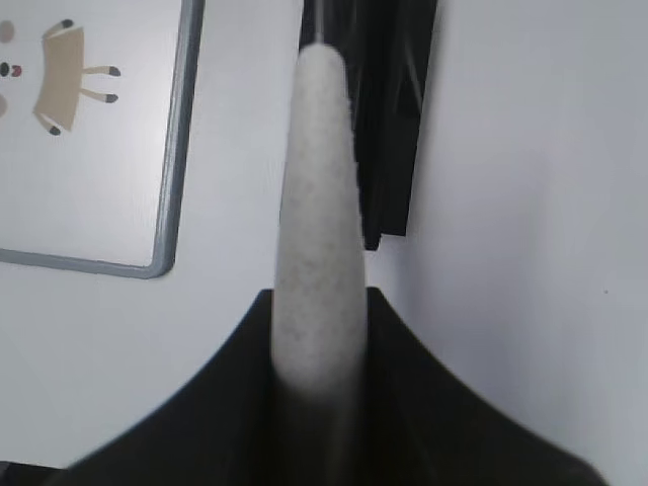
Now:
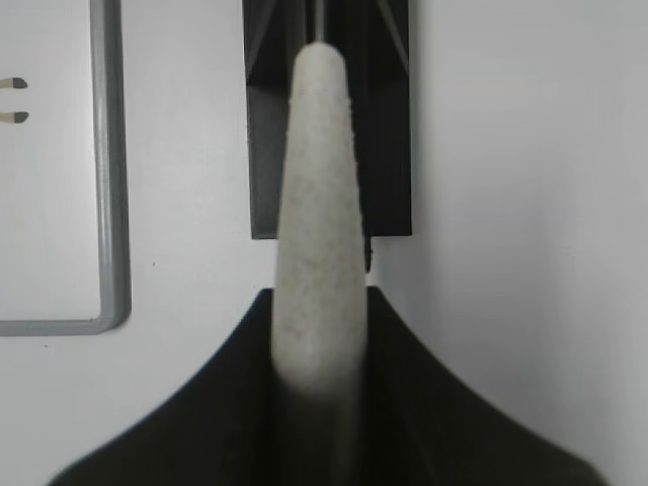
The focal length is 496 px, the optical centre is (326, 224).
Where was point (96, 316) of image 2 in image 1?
[148, 264]
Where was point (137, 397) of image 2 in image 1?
[168, 334]
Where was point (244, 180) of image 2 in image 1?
[280, 173]
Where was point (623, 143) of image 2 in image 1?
[581, 186]
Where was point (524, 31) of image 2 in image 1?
[517, 88]
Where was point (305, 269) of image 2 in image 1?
moved
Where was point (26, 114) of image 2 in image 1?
[116, 97]
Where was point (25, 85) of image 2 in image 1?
[119, 74]
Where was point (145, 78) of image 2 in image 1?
[213, 81]
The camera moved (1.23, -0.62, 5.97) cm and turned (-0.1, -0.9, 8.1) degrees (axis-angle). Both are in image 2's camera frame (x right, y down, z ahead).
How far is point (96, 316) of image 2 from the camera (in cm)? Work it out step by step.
In image 1: (148, 264)
Lens distortion: small
Corrected for the turn = (148, 264) rotated by (0.1, 0.9, -8.1) degrees = (164, 287)
Disparity in x = 164 − 96 = 68 px
Pixels from centre = 164 − 326 = -162 px
Depth = (focal length × move right − pixels from centre × move ahead) / disparity = (496 × 1.23 − (-162) × 5.97) / 68 = (610.08 − (-967.14)) / 68 = 1577.22 / 68 = 23.2 cm
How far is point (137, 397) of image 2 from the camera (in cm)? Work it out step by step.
In image 1: (168, 334)
Lens distortion: small
Corrected for the turn = (168, 334) rotated by (0.1, 0.9, -8.1) degrees = (193, 353)
Disparity in x = 193 − 137 = 56 px
Pixels from centre = 193 − 326 = -133 px
Depth = (focal length × move right − pixels from centre × move ahead) / disparity = (496 × 1.23 − (-133) × 5.97) / 56 = (610.08 − (-794.01)) / 56 = 1404.09 / 56 = 25.1 cm
